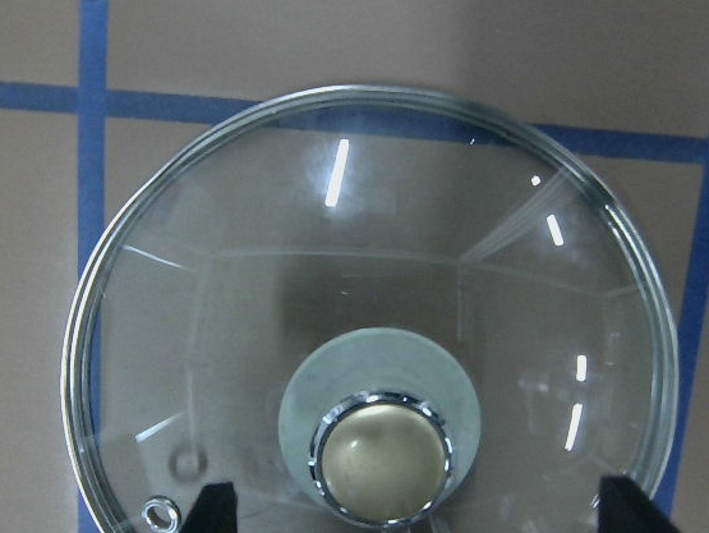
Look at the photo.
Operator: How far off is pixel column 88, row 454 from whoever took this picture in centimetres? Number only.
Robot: 23.3
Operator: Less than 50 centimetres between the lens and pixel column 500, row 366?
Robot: yes
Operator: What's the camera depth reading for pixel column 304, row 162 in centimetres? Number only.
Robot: 22.3
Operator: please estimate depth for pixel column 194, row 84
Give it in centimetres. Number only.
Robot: 21.9
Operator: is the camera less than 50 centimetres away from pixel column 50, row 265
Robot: yes
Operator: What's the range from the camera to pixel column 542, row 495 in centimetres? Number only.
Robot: 24.2
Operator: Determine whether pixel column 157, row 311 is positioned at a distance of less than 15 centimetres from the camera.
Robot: no
